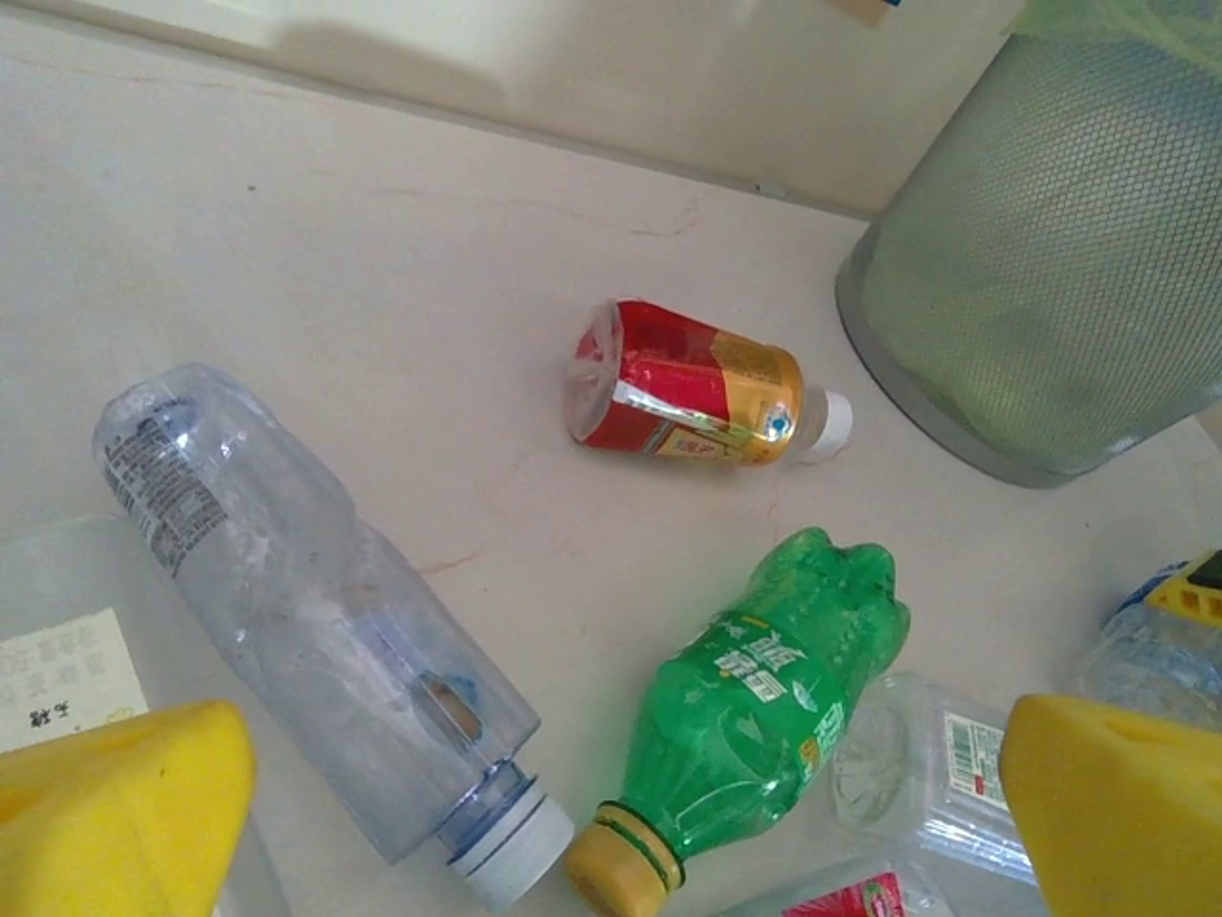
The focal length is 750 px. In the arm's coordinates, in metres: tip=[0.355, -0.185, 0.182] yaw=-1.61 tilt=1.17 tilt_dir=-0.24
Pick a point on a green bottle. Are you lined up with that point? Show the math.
Green bottle: at (745, 711)
Spot straight below the gripper: (384, 915)
Offset right in the picture: about 0.090 m
Offset up in the picture: about 0.052 m
Picture right, in the arm's axes = (cos(yaw), sin(yaw)) = (cos(-1.61), sin(-1.61)) = (-0.039, -0.999)
Picture up, in the arm's axes = (-sin(yaw), cos(yaw)) = (0.999, -0.039)
Move = offset right * picture right + offset up * picture up = 0.090 * (-0.039, -0.999) + 0.052 * (0.999, -0.039) = (0.048, -0.092) m
Target = tip + move = (0.355, -0.185) + (0.048, -0.092) = (0.403, -0.277) m
Distance to move = sqrt(0.048^2 + (-0.092)^2) = 0.104 m
Lined up (within 0.02 m)? 0.104 >= 0.02, so no
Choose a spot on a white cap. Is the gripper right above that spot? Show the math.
White cap: at (527, 839)
Spot straight below the gripper: (384, 915)
Offset right in the picture: about 0.027 m
Offset up in the picture: about 0.014 m
Picture right, in the arm's axes = (cos(yaw), sin(yaw)) = (cos(-1.61), sin(-1.61)) = (-0.039, -0.999)
Picture up, in the arm's axes = (-sin(yaw), cos(yaw)) = (0.999, -0.039)
Move = offset right * picture right + offset up * picture up = 0.027 * (-0.039, -0.999) + 0.014 * (0.999, -0.039) = (0.013, -0.028) m
Target = tip + move = (0.355, -0.185) + (0.013, -0.028) = (0.368, -0.213) m
Distance to move = sqrt(0.013^2 + (-0.028)^2) = 0.031 m
Lined up (within 0.02 m)? 0.031 >= 0.02, so no
